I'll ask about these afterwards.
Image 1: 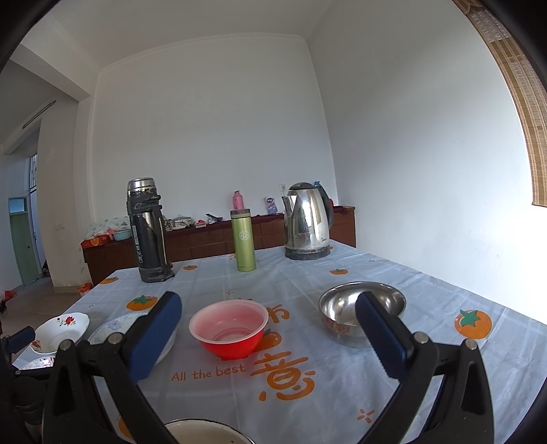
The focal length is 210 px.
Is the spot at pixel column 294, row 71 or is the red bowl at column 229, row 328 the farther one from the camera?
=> In terms of distance to the camera, between the spot at pixel column 294, row 71 and the red bowl at column 229, row 328 the larger belongs to the spot at pixel column 294, row 71.
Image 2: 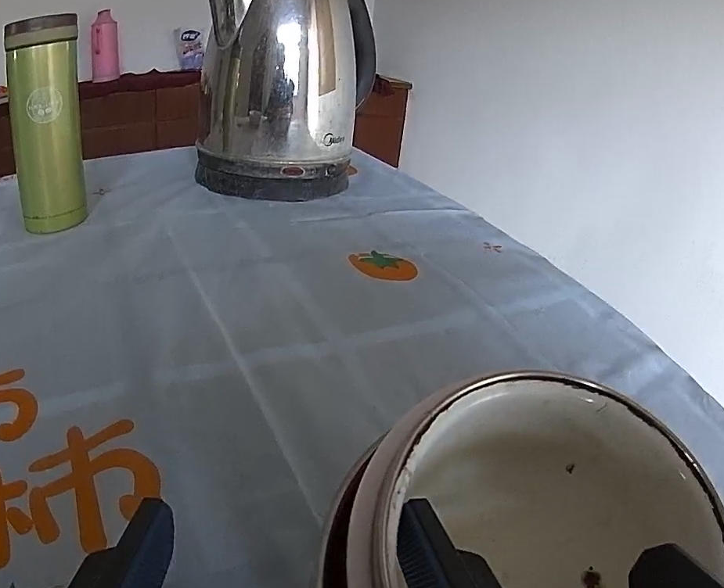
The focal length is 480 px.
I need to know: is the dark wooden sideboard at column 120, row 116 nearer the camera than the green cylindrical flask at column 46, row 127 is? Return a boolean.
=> false
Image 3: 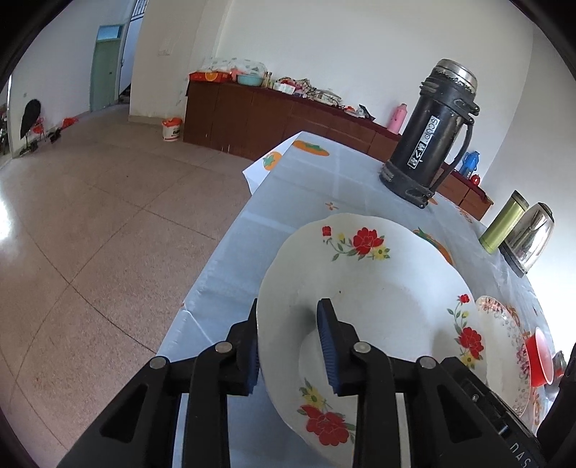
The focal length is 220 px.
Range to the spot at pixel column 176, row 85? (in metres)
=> From the look of it, the spot at pixel column 176, row 85 is 2.03 m from the camera.
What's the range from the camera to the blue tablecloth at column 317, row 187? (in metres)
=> The blue tablecloth at column 317, row 187 sits 0.33 m from the camera.
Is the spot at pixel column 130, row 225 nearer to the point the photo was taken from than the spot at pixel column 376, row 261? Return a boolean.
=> false
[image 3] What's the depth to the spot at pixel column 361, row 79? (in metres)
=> The estimated depth of the spot at pixel column 361, row 79 from the camera is 1.71 m.
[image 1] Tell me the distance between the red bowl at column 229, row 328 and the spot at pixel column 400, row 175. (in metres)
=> The spot at pixel column 400, row 175 lies at a distance from the red bowl at column 229, row 328 of about 1.96 m.
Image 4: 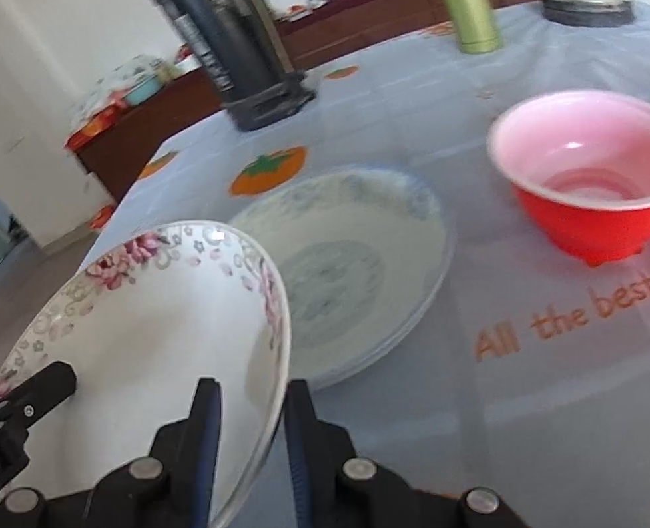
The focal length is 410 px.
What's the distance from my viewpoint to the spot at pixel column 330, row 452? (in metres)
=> From the look of it, the spot at pixel column 330, row 452 is 0.08 m from the camera.
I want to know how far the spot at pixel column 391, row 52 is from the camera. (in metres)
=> The spot at pixel column 391, row 52 lies at roughly 0.57 m from the camera.
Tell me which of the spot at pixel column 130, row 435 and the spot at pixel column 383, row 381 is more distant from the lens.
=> Of the spot at pixel column 130, row 435 and the spot at pixel column 383, row 381, the more remote from the camera is the spot at pixel column 383, row 381.
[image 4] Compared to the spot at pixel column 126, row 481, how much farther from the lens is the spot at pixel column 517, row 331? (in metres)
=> From the viewpoint, the spot at pixel column 517, row 331 is farther than the spot at pixel column 126, row 481 by approximately 0.11 m.
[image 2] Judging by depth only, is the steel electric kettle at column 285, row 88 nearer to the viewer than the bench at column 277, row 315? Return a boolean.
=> false
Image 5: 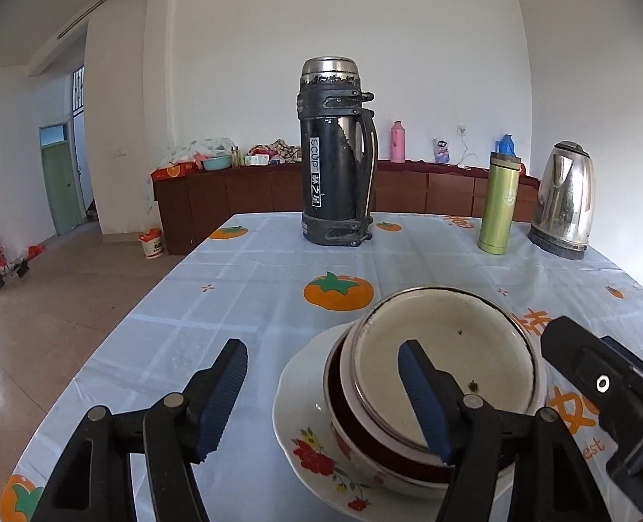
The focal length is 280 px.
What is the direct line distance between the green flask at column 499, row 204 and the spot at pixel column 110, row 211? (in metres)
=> Between the green flask at column 499, row 204 and the spot at pixel column 110, row 211, the distance is 3.98 m.
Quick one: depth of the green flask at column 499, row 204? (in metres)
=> Looking through the camera, the green flask at column 499, row 204 is about 0.42 m away.
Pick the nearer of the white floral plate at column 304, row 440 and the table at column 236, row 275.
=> Looking at the white floral plate at column 304, row 440 and the table at column 236, row 275, the camera sits closer to the white floral plate.
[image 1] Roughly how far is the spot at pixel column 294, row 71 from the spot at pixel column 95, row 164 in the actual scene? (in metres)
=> The distance of the spot at pixel column 294, row 71 from the spot at pixel column 95, row 164 is about 3.33 m.
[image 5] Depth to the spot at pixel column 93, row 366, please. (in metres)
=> The spot at pixel column 93, row 366 has a depth from the camera of 0.22 m.
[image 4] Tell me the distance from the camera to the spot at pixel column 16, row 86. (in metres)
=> The camera's distance to the spot at pixel column 16, row 86 comes out to 2.30 m.
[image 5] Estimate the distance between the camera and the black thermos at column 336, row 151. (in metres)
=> From the lens, the black thermos at column 336, row 151 is about 0.43 m away.
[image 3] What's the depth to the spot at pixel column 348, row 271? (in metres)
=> The spot at pixel column 348, row 271 has a depth from the camera of 0.15 m.
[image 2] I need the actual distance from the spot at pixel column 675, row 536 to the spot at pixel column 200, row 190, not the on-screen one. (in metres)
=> The distance from the spot at pixel column 675, row 536 to the spot at pixel column 200, row 190 is 0.45 m.
